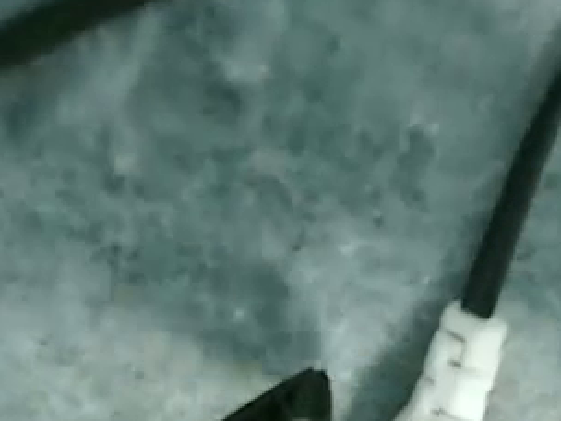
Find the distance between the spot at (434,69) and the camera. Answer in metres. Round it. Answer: 0.11 m
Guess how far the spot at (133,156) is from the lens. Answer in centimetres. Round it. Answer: 11 cm
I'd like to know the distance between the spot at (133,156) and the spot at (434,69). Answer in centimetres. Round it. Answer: 4 cm
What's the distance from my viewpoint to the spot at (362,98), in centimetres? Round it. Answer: 11 cm
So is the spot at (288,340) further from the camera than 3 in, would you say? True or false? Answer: true
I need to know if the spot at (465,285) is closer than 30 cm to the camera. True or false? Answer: true
